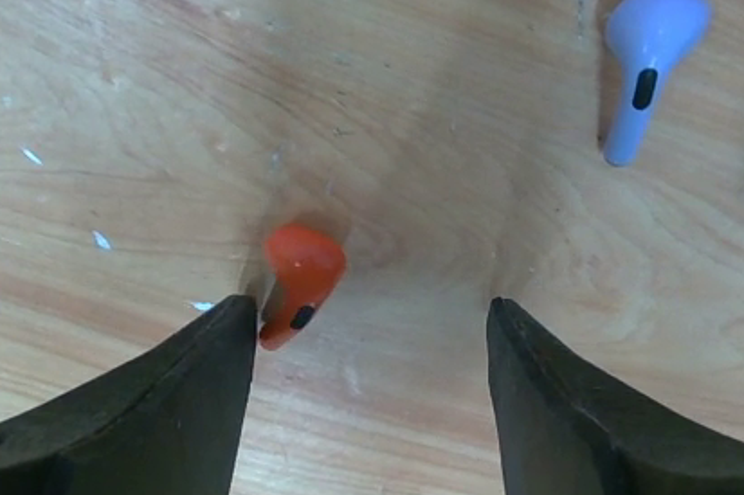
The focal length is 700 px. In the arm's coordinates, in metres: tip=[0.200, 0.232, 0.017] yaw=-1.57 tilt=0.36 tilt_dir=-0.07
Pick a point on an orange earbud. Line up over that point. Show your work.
Orange earbud: at (307, 261)
Spot straight below the gripper: (370, 305)
Error right in the picture ≈ -0.013 m
Error up in the picture ≈ 0.013 m
Picture right, in the arm's axes = (cos(yaw), sin(yaw)) = (cos(-1.57), sin(-1.57)) = (0.001, -1.000)
Picture up, in the arm's axes = (-sin(yaw), cos(yaw)) = (1.000, 0.001)
Move = error right × picture right + error up × picture up = -0.013 × (0.001, -1.000) + 0.013 × (1.000, 0.001) = (0.013, 0.013) m
Target = tip + move = (0.200, 0.232) + (0.013, 0.013) = (0.213, 0.245) m
Length of the move = √(0.013² + 0.013²) = 0.018 m
Lined up before the move (within 0.02 m)? 0.018 < 0.02, so yes
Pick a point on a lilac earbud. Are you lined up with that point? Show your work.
Lilac earbud: at (660, 24)
Spot straight below the gripper: (370, 305)
Error right in the picture ≈ 0.048 m
Error up in the picture ≈ 0.063 m
Picture right, in the arm's axes = (cos(yaw), sin(yaw)) = (cos(-1.57), sin(-1.57)) = (0.001, -1.000)
Picture up, in the arm's axes = (-sin(yaw), cos(yaw)) = (1.000, 0.001)
Move = error right × picture right + error up × picture up = 0.048 × (0.001, -1.000) + 0.063 × (1.000, 0.001) = (0.063, -0.048) m
Target = tip + move = (0.200, 0.232) + (0.063, -0.048) = (0.263, 0.184) m
Length of the move = √(0.063² + (-0.048)²) = 0.079 m
Lined up (within 0.02 m)? 0.079 ≥ 0.02, so no
